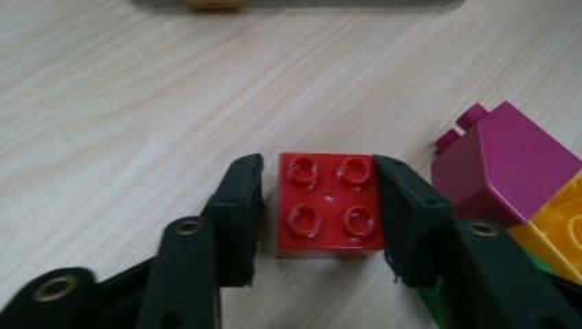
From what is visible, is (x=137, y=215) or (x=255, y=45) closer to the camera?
(x=137, y=215)

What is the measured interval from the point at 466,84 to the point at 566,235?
0.264 ft

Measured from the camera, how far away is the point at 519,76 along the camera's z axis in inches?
5.77

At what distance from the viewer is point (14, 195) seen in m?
0.11

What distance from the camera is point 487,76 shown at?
14.6 centimetres

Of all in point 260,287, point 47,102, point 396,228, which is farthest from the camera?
point 47,102

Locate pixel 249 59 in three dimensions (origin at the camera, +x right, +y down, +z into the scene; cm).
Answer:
(-2.0, -5.1, 14.3)

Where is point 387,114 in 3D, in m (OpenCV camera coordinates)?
(0.043, -0.022, 0.133)

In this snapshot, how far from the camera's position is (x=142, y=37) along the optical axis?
5.76 inches

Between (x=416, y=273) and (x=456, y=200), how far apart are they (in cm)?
3.7

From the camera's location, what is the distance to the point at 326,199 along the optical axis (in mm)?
88

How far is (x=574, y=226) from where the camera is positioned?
0.303ft

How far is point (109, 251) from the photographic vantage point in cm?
10.2

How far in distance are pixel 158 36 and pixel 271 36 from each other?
2.20 inches

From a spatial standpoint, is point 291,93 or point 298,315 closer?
point 298,315

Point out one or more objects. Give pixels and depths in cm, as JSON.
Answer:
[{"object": "red brick", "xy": [328, 203], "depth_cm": 8.7}]

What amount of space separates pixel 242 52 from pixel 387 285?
120mm

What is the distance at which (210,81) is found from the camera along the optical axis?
13.6 cm
